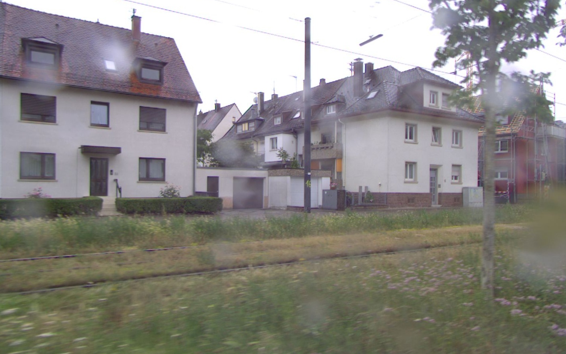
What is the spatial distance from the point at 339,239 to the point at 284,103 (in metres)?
34.0

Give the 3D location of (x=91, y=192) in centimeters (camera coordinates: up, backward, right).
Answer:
(-80, -2038, -1025)

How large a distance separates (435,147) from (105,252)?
28.5m

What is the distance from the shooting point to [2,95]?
1799 centimetres

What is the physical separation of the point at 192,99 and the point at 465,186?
22.9m

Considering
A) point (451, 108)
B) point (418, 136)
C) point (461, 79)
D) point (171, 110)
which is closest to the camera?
point (461, 79)

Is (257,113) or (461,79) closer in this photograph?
(461,79)

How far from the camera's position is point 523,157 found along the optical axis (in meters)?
43.1

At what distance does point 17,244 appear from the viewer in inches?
335

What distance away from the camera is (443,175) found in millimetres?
32172

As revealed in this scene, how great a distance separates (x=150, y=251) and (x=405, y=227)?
895 centimetres

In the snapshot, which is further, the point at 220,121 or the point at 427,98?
the point at 220,121

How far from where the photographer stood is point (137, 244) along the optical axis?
31.4ft

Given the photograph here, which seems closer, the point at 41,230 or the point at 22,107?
the point at 41,230

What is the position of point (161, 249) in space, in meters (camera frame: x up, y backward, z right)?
(-1.61, -8.92, -2.83)

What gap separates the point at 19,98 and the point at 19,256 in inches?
555

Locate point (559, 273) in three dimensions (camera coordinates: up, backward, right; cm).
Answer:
(-105, -465, 310)

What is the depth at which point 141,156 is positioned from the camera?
2203cm

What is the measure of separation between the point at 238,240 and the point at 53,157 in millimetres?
13839

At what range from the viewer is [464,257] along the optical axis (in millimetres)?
5863

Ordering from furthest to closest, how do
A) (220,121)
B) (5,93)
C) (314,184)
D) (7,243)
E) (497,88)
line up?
(220,121)
(314,184)
(5,93)
(7,243)
(497,88)

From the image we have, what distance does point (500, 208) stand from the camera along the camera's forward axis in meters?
20.7

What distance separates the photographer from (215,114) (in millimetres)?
56394
